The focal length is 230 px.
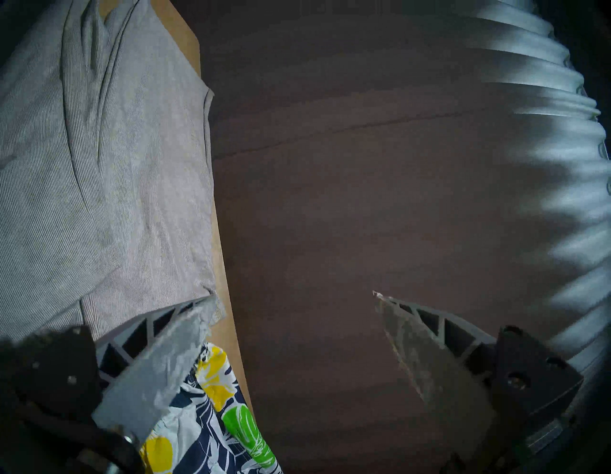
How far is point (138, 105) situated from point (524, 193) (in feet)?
4.26

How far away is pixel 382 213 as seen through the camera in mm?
882

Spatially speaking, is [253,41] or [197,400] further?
[253,41]

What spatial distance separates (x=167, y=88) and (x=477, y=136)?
110.1 centimetres

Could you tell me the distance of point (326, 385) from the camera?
0.88m

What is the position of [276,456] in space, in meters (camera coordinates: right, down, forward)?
(-0.107, 1.015, 0.908)

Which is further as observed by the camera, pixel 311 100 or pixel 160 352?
pixel 311 100

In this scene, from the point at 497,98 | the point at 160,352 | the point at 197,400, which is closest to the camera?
the point at 160,352

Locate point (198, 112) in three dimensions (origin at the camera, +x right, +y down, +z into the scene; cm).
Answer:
(-18.3, -22.1, 39.5)

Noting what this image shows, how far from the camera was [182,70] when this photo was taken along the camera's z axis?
0.35 m

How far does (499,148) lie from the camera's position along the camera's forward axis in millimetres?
847

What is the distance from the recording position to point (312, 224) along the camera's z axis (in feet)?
2.99

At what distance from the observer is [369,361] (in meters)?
0.86

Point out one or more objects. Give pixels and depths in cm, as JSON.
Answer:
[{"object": "pants", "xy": [100, 182], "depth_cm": 17.8}]

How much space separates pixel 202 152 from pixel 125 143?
6.84 inches

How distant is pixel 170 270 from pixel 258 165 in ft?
2.47

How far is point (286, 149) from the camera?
926 mm

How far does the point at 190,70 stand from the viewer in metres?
0.38
